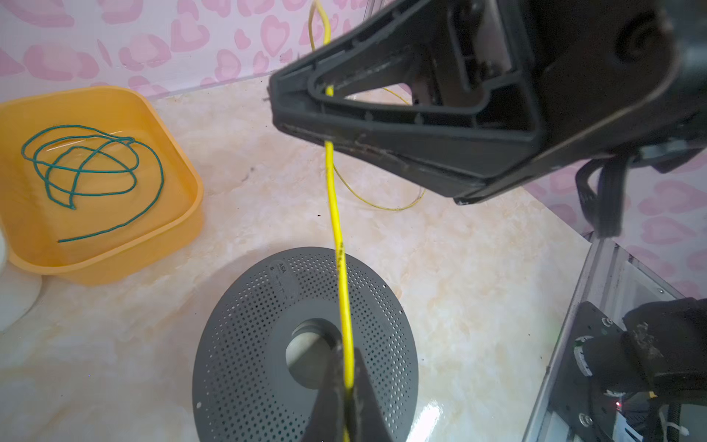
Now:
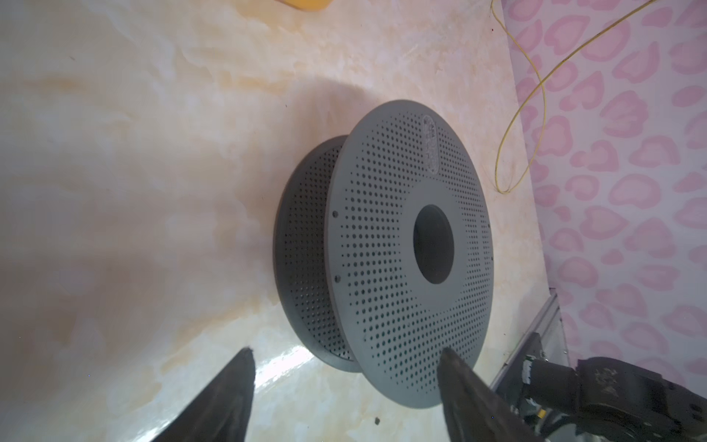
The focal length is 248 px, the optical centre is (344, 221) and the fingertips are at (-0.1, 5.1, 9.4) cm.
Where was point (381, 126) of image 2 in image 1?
[228, 309]
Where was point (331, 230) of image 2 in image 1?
[196, 419]
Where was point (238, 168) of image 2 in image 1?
[173, 382]
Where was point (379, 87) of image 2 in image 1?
[269, 233]
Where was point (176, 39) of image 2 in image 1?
[113, 335]
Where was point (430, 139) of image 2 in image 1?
[281, 276]
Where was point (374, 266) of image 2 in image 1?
[245, 418]
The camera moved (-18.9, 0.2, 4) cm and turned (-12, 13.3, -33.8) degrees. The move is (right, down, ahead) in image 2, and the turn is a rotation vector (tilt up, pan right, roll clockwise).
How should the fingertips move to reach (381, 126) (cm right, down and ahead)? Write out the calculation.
Match in image 1: (228, 309)
Lens distortion: small
Without the rotation = (228, 309) rotated by (12, -13.3, 33.8) degrees = (134, 159)
Disparity in x = 134 - 381 = -247 px
Pixels from centre = 134 - 344 = -210 px
Depth = (focal length * move right - pixels from centre * move ahead) / disparity = (248 * (-18.9) - (-210) * 4) / (-247) = (-4687.2 - (-840)) / (-247) = -3847.2 / (-247) = 15.6 cm
Right of the camera ≈ 2.3 cm
Down from the camera ≈ -5.5 cm
Offset = (right, down, depth) - fingertips = (2.3, -5.5, 15.6) - (-0.1, 5.1, 9.4) = (2.4, -10.6, 6.2) cm
Between the fingers? no
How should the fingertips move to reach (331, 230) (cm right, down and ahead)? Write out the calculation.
Match in image 1: (196, 419)
Lens distortion: small
Without the rotation = (196, 419) rotated by (12, -13.3, 33.8) degrees = (40, 242)
Disparity in x = 40 - 331 = -291 px
Pixels from centre = 40 - 344 = -304 px
Depth = (focal length * move right - pixels from centre * move ahead) / disparity = (248 * (-18.9) - (-304) * 4) / (-291) = (-4687.2 - (-1216)) / (-291) = -3471.2 / (-291) = 11.9 cm
Right of the camera = (x - centre x) * depth / focal length = (331 - 344) * 11.9 / 248 = -0.6 cm
Down from the camera = (y - centre y) * depth / focal length = (230 - 221) * 11.9 / 248 = 0.4 cm
Offset = (right, down, depth) - fingertips = (-0.6, 0.4, 11.9) - (-0.1, 5.1, 9.4) = (-0.5, -4.7, 2.5) cm
Between the fingers? no
